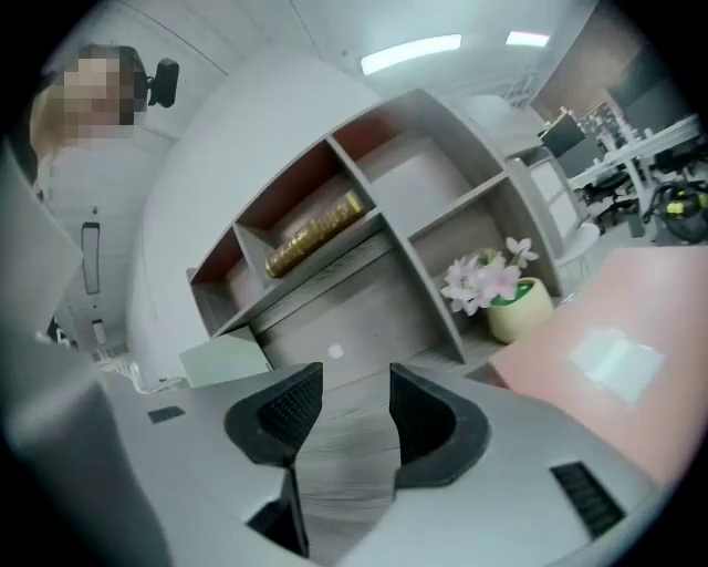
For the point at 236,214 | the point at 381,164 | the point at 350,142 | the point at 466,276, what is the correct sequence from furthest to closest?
the point at 236,214, the point at 381,164, the point at 350,142, the point at 466,276

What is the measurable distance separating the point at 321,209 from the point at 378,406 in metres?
0.50

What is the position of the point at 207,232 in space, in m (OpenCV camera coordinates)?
(-0.639, -0.214, 0.573)

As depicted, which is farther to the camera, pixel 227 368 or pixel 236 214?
pixel 236 214

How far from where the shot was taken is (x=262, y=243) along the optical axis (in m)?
0.43

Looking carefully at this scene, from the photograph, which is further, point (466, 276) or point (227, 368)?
point (227, 368)

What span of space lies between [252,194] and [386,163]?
46.0 cm

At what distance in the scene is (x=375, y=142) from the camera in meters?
0.36

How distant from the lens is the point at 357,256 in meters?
0.41

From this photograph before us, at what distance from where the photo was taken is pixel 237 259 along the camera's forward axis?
1.678 feet

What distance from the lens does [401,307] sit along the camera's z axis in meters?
0.41

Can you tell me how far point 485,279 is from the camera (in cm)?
24.7

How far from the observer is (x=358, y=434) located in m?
0.25

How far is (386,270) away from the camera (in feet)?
1.36

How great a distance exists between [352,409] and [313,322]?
0.25 meters

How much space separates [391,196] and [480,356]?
412mm

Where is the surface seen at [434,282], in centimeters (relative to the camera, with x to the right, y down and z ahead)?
(19.5, 0.4, 38.4)
